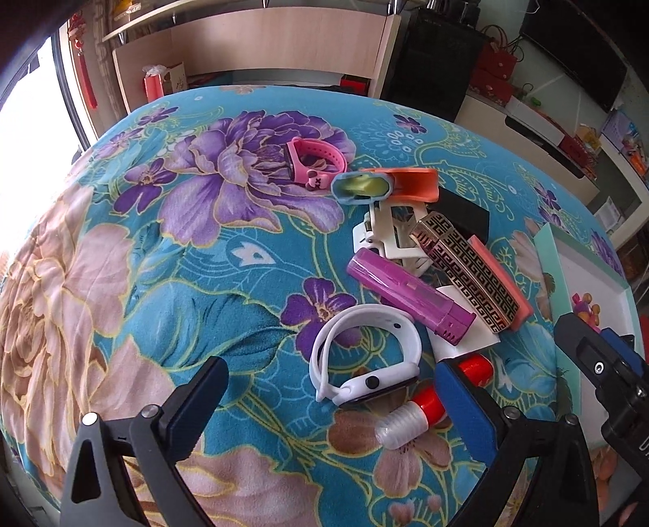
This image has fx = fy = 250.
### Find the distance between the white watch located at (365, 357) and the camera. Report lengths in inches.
5.1in

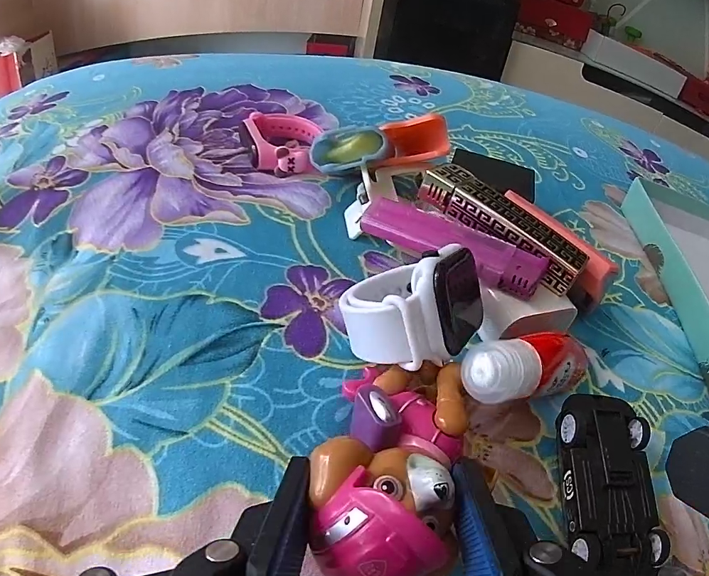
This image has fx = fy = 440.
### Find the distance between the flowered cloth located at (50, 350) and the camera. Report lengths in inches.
5.8in

